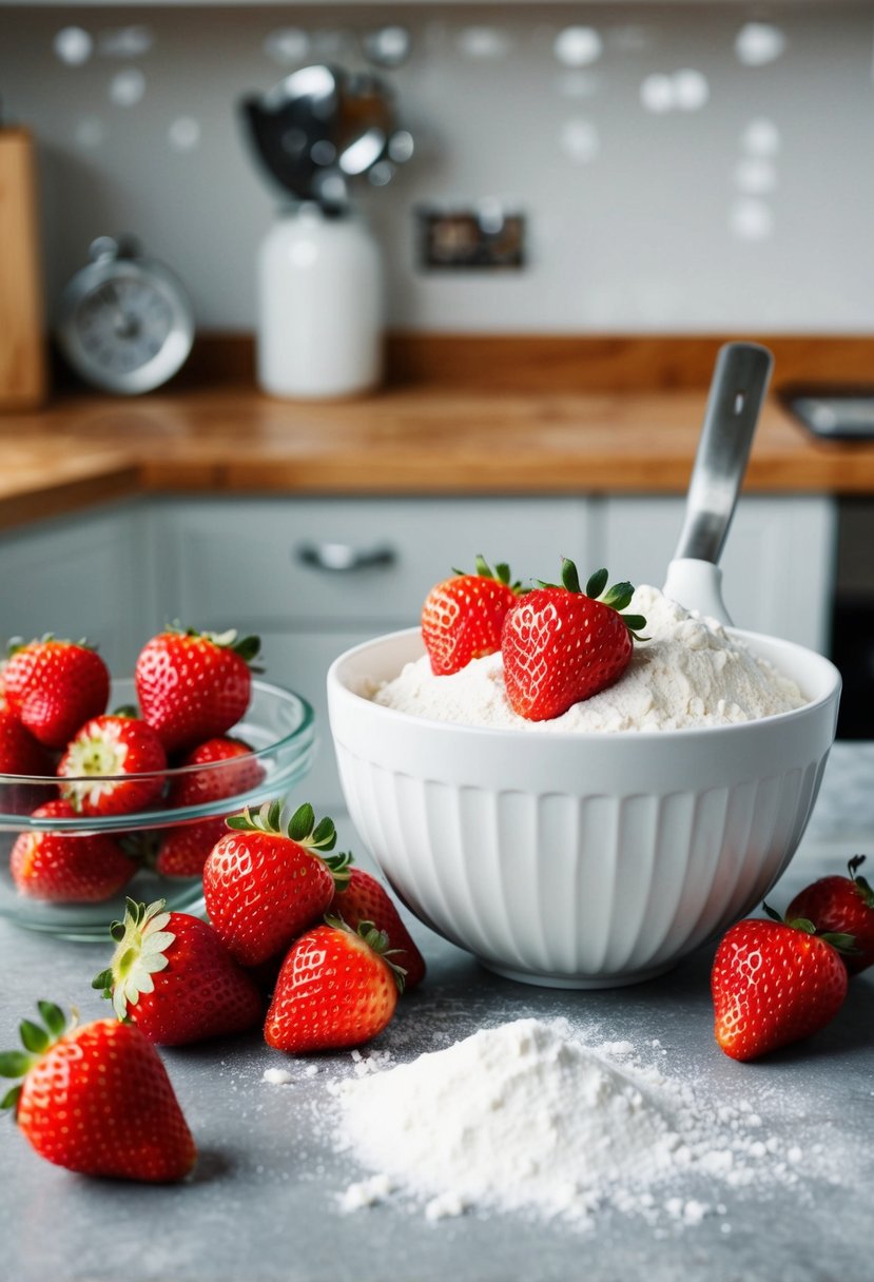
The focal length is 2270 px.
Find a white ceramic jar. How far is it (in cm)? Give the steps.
Location: (319, 307)
Edge pixels: (316, 396), (319, 209)
Apparent span = √((319 - 316)² + (396 - 209)²) = 187 px
Physical span ≈ 14.8 cm
Depth = focal length · physical span / apparent span = 2270 · 14.8 / 187 = 179.7 cm
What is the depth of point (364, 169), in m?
1.796
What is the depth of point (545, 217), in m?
1.914
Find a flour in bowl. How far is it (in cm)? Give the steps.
Location: (637, 701)
Edge pixels: (375, 701), (787, 678)
Apparent span = √((787 - 375)² + (701 - 678)²) = 413 px
Physical span ≈ 12.9 cm
Depth = focal length · physical span / apparent span = 2270 · 12.9 / 413 = 70.9 cm
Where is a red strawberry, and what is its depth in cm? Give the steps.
Location: (177, 978)
Edge pixels: (109, 928), (251, 1027)
Apparent span = √((251 - 109)² + (1027 - 928)²) = 173 px
Physical span ≈ 5.1 cm
Depth = focal length · physical span / apparent span = 2270 · 5.1 / 173 = 66.9 cm
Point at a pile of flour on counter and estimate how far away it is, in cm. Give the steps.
Location: (545, 1133)
Edge pixels: (337, 1118), (798, 1152)
Apparent span = √((798 - 337)² + (1152 - 1118)²) = 462 px
Physical span ≈ 12.8 cm
Depth = focal length · physical span / apparent span = 2270 · 12.8 / 462 = 62.9 cm
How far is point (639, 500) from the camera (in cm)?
151.3
